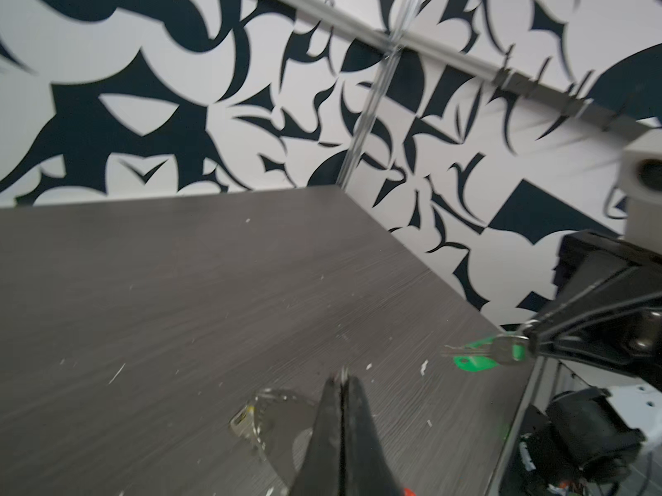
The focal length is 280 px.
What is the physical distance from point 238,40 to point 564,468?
844mm

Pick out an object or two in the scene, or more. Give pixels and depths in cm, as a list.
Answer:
- silver key (501,346): 17.2 cm

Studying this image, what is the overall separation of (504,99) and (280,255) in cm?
61.1

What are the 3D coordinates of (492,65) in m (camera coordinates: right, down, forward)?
(0.370, -0.392, 0.605)

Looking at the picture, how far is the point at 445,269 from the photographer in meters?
0.80

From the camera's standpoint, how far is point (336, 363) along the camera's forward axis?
44.6cm

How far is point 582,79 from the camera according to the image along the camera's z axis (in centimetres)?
51.9

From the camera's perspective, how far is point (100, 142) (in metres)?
0.51

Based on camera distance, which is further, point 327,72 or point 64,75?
point 327,72

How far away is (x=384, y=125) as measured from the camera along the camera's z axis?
854 mm

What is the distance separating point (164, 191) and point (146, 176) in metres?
0.05

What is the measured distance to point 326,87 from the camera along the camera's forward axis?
2.408ft

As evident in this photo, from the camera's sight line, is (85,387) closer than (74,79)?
Yes

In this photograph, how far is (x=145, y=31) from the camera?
452 millimetres

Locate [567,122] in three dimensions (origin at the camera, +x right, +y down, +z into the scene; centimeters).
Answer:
(49.3, -24.6, 54.9)

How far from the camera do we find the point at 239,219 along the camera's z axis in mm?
633

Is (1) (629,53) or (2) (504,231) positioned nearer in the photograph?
(1) (629,53)

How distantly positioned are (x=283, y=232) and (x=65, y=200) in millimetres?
396
